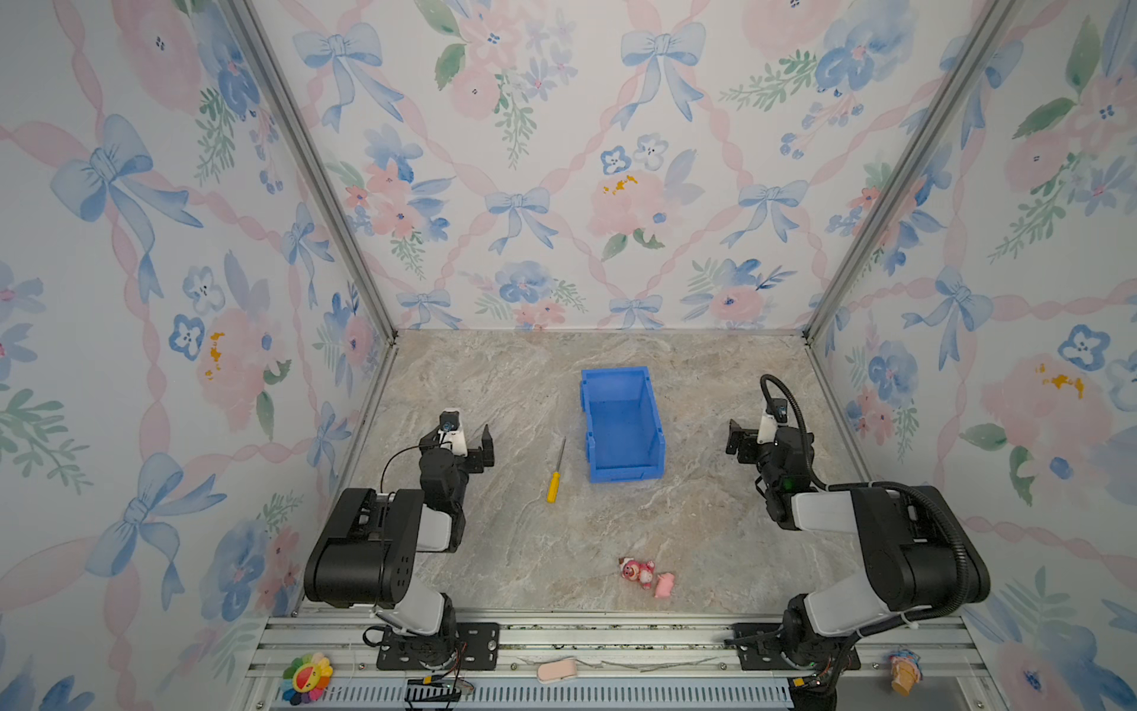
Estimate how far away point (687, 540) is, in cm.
87.6
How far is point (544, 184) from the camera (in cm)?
94.4
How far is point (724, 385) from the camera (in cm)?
111.8
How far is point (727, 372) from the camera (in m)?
1.140
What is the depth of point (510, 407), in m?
1.070
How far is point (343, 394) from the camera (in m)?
1.065
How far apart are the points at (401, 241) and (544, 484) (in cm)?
65.6
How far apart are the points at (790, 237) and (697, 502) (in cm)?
64.9
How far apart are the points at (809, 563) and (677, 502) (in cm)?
26.5
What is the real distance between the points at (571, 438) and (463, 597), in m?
0.389
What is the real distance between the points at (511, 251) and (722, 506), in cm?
74.7
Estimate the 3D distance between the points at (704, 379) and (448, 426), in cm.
65.6
